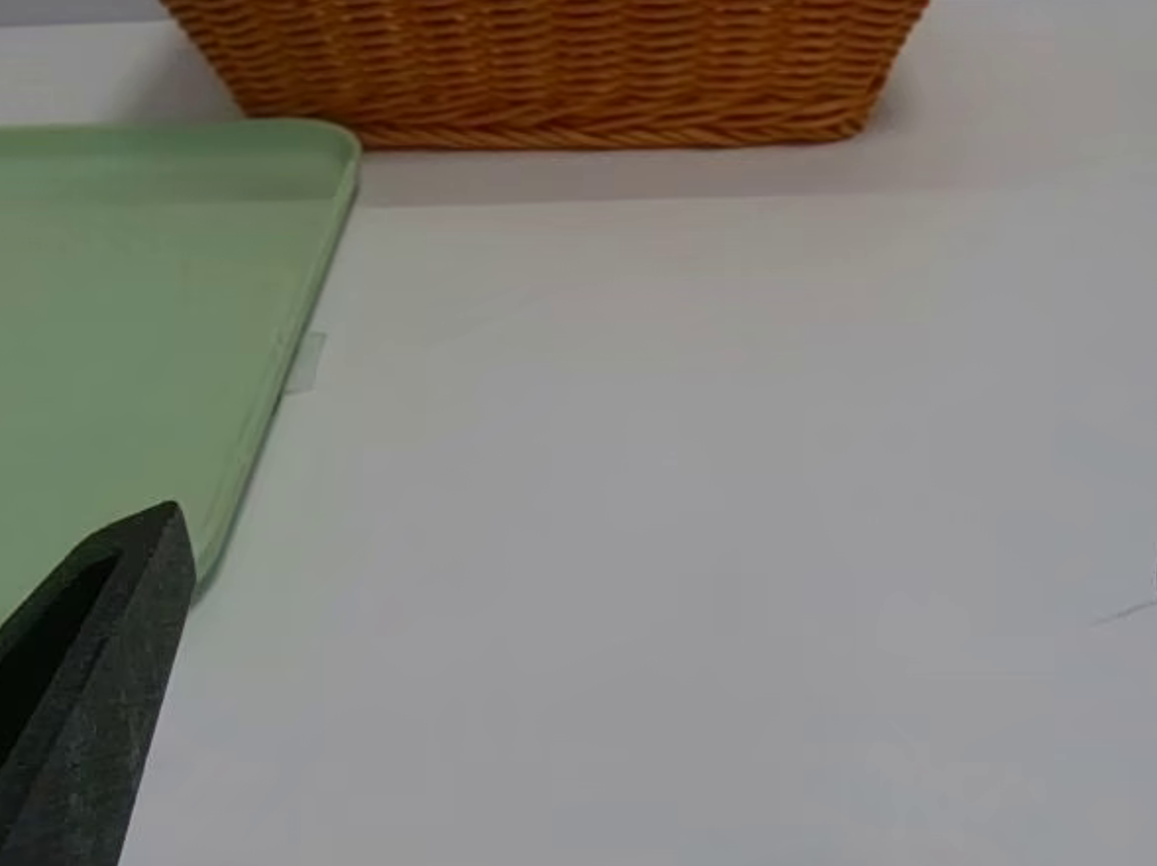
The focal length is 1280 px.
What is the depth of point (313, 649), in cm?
27.0
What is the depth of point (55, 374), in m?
0.353
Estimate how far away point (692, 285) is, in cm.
37.8
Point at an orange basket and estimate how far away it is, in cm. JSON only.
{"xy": [425, 12], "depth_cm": 40.9}
